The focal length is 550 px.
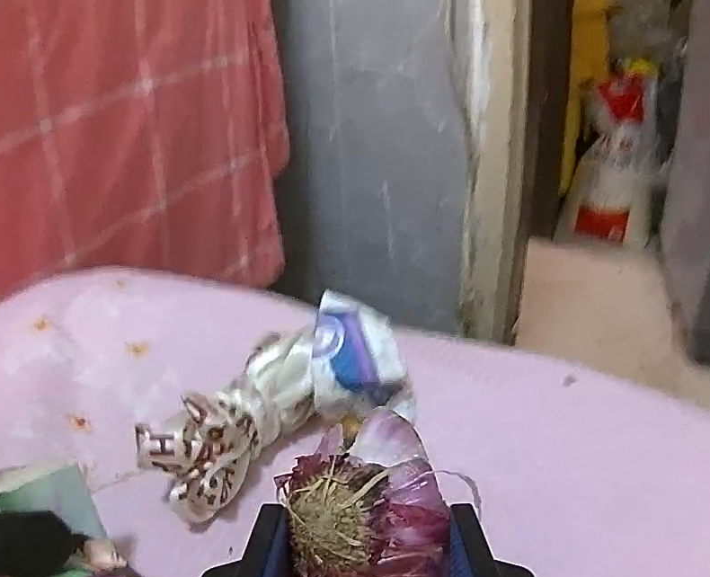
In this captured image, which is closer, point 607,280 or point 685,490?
point 685,490

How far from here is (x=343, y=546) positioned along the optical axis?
95mm

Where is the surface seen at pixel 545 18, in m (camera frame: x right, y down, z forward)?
(0.446, -0.663, 1.158)

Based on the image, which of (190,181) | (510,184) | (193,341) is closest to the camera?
(193,341)

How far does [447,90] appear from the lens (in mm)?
580

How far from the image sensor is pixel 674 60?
1.161 meters

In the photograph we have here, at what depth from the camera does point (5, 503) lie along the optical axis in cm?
12.6

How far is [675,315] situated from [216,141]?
1065 mm

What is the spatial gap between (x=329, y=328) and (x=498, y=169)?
470 millimetres

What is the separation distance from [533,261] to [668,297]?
35.4cm

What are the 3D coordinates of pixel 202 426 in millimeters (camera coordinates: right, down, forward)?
(-48, 42, 166)

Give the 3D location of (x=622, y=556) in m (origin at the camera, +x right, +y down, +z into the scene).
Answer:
(0.083, 0.079, 0.141)

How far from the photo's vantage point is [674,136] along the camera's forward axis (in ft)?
4.082

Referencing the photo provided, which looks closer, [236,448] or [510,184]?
[236,448]

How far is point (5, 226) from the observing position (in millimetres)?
332

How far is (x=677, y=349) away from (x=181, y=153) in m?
1.017

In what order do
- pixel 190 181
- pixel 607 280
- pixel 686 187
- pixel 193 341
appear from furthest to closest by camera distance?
1. pixel 607 280
2. pixel 686 187
3. pixel 190 181
4. pixel 193 341

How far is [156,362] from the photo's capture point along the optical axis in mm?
248

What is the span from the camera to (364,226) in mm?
708

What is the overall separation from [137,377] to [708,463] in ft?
0.809

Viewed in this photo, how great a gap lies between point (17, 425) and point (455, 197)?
535 millimetres

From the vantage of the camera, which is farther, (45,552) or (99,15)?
(99,15)

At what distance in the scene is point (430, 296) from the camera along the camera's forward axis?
72.1 cm
